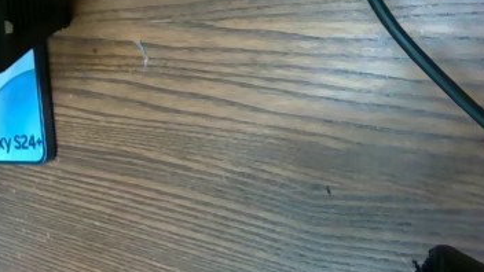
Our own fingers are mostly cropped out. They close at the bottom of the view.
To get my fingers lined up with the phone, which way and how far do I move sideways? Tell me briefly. About 126 mm to the left, I think.
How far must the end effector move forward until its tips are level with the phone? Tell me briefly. 179 mm or so.
